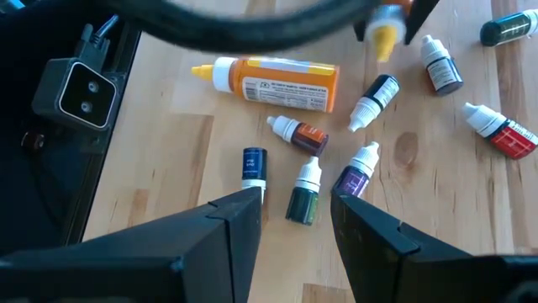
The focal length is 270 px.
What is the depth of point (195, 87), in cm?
24.6
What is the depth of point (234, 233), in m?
0.068
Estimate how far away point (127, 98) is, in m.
0.254
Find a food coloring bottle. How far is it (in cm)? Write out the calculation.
Location: (507, 135)
Edge pixels: (490, 141), (505, 117)
Size in pixels = √((505 - 490)² + (141 - 117)²) = 28 px
Physical size ≈ 1.8 cm
Distance = focal length × physical size / size in pixels = 270 × 1.8 / 28 = 17.4 cm
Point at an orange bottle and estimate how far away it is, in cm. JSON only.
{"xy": [282, 82], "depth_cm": 19.8}
